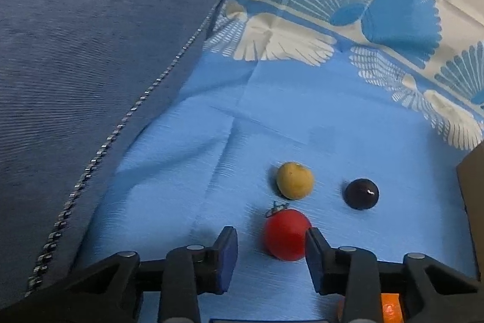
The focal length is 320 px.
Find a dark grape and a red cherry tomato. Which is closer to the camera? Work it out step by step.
Dark grape: pixel (361, 194), depth ≈ 23.9 cm
Red cherry tomato: pixel (286, 234), depth ≈ 18.1 cm
Comparison: 18.1 < 23.9
Closer: red cherry tomato
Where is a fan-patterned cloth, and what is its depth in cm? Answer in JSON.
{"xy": [366, 2], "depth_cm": 40.3}
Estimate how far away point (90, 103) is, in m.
0.122
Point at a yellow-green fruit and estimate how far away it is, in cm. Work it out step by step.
Position in the image: (294, 180)
Opposite edges: (275, 181), (314, 181)
Span in the image = 314 − 275 = 39 px
Actual span ≈ 2.8 cm
Depth = focal length × actual span ÷ span in the image = 320 × 2.8 ÷ 39 = 23.0 cm
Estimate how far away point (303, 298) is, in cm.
17.9
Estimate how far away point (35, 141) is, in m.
0.084
